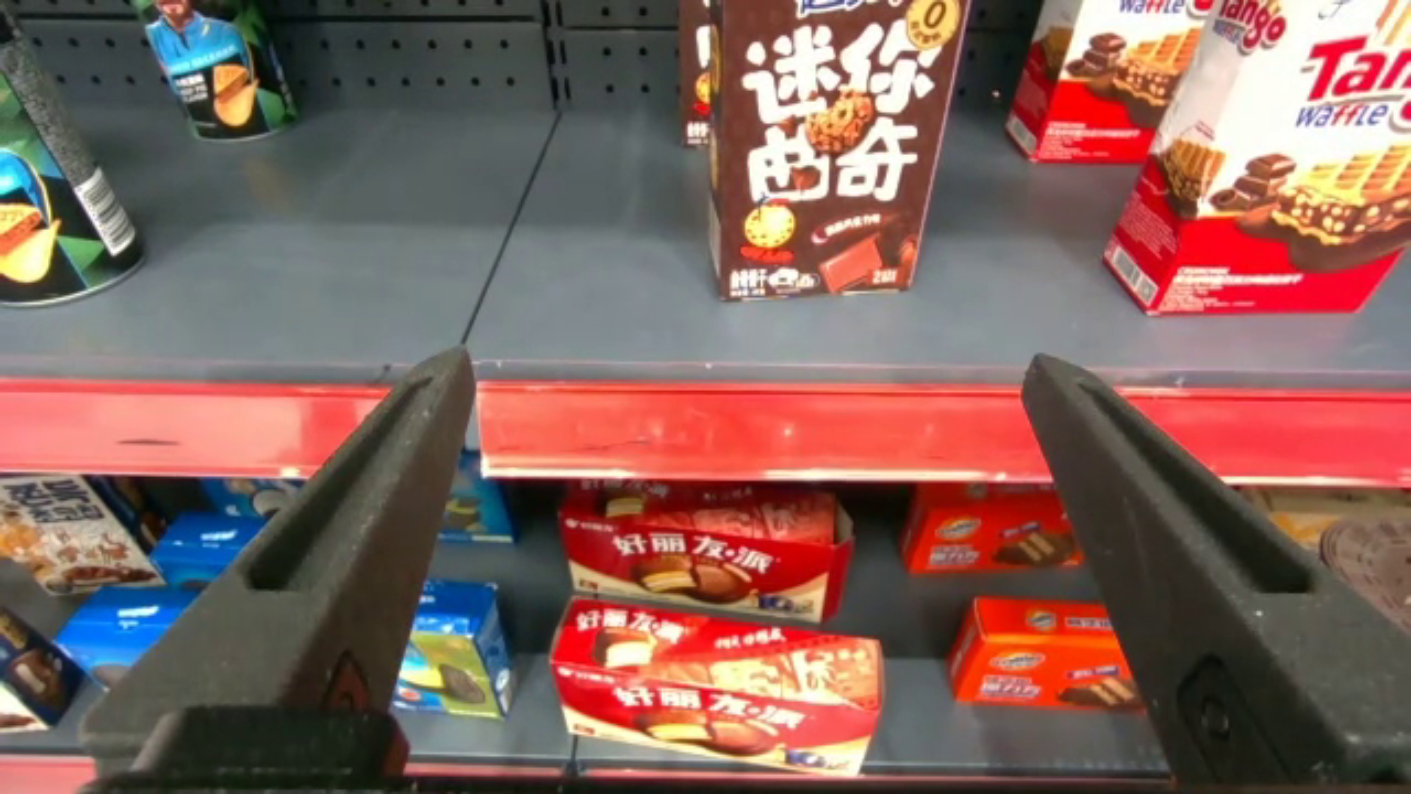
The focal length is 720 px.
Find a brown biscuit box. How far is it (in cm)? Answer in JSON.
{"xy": [830, 69], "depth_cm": 26.0}
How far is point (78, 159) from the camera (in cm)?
30.7
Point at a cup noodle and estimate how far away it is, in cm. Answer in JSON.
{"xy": [1262, 228], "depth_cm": 28.7}
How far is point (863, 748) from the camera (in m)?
0.52
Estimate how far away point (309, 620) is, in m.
0.07
